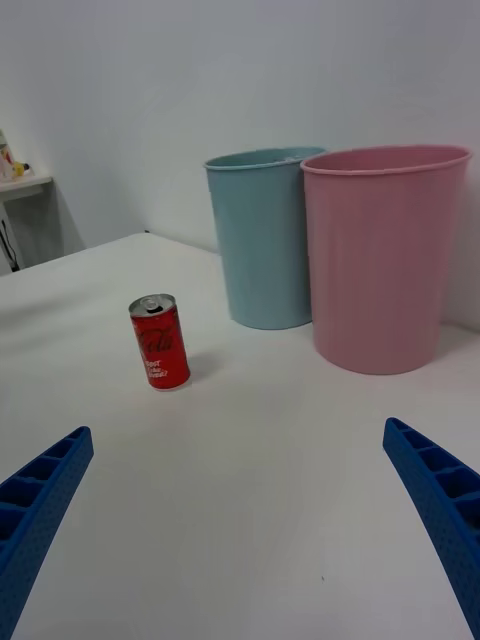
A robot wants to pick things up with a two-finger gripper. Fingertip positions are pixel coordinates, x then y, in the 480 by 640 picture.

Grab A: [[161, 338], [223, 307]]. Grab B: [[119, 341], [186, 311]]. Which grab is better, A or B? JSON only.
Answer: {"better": "B", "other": "finger_hits_object"}

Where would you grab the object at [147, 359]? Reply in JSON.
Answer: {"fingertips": [[125, 335], [189, 320]]}

